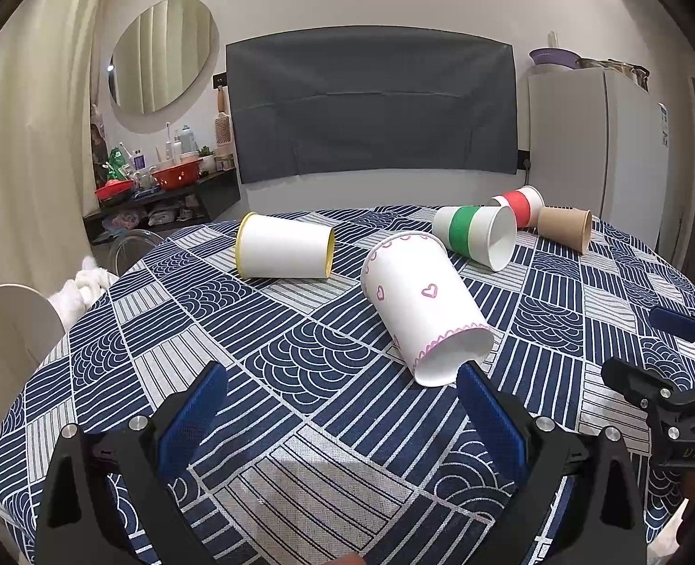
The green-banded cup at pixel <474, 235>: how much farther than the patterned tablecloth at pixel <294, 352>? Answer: 3.2 in.
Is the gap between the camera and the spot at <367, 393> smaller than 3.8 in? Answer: No.
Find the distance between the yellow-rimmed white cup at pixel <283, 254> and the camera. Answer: 10.5 in.
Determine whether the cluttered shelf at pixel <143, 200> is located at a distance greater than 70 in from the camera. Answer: No.
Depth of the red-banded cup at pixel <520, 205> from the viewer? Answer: 15.0 in.
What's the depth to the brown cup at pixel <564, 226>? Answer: 13.0 in.
